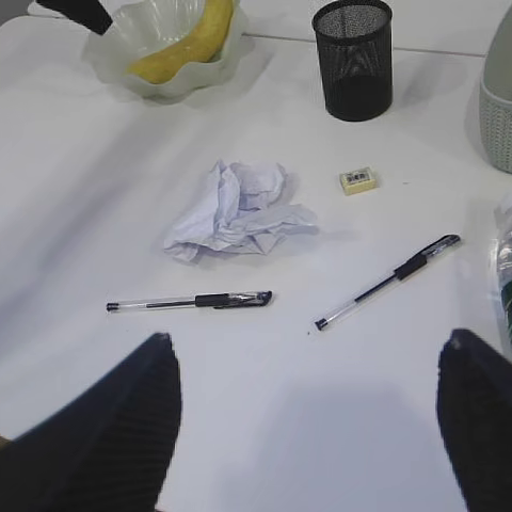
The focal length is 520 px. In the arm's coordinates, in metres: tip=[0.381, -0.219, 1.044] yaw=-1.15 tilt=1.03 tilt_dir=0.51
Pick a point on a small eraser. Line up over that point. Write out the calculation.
Small eraser: at (358, 179)
Where the gripper would land: (363, 507)
Error right in the image: about 0.017 m
Error up in the image: about 0.296 m
Image right, in the arm's axes = (cos(yaw), sin(yaw)) = (cos(-1.15), sin(-1.15)) = (0.408, -0.913)
Image up, in the arm's axes = (-sin(yaw), cos(yaw)) = (0.913, 0.408)
Move = error right * image right + error up * image up = 0.017 * (0.408, -0.913) + 0.296 * (0.913, 0.408) = (0.277, 0.105) m
Goal = tip + move = (0.381, -0.219) + (0.277, 0.105) = (0.658, -0.114) m
Length of the move = sqrt(0.277^2 + 0.105^2) = 0.296 m
Lined up to begin with (within 0.02 m)? 0.296 >= 0.02, so no
